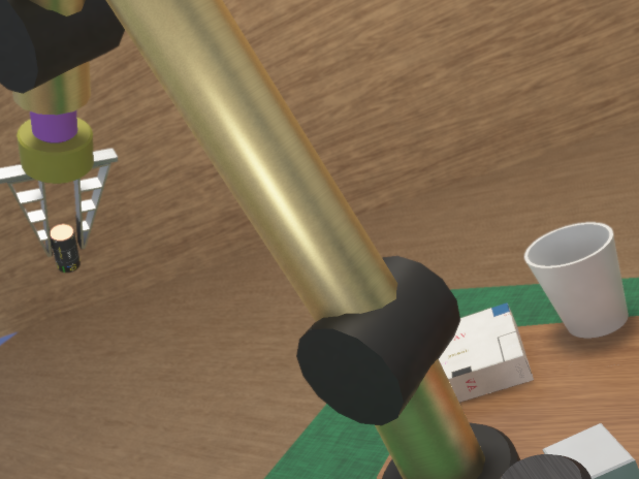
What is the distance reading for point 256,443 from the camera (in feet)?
7.09

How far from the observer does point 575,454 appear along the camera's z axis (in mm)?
527

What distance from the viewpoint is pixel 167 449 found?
2364 millimetres

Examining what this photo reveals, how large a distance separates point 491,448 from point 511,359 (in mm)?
128

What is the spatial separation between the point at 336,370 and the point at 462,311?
394 mm

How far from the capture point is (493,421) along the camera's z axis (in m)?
0.67

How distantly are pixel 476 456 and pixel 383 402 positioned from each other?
10.9 cm

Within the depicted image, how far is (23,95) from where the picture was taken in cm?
59.5

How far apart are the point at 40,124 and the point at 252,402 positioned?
189.3 centimetres

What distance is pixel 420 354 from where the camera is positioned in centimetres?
51.2

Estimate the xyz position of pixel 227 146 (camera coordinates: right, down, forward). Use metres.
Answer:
(-0.062, -0.063, 0.481)

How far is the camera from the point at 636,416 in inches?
23.72

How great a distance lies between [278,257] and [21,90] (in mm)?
260

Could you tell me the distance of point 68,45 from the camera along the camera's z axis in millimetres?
559

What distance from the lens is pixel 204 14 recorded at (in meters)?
0.46

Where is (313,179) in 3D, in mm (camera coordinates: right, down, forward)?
(-4, -42, 495)

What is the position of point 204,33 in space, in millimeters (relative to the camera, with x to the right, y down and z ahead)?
(-75, -135, 463)

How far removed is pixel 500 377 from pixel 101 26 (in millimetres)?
486
